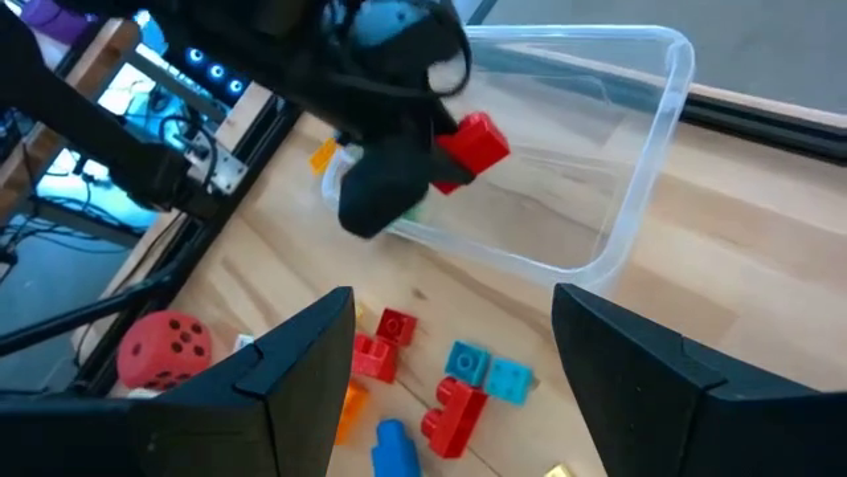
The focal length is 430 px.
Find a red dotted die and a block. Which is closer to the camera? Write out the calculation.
Red dotted die: at (166, 343), depth ≈ 53.9 cm
Block: at (466, 366), depth ≈ 39.6 cm
Comparison: 39.6 < 53.9
Closer to the camera: block
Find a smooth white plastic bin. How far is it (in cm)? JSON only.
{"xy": [577, 86], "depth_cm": 46.7}
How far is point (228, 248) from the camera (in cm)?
65.5
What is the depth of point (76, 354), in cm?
72.3
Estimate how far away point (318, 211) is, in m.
0.59
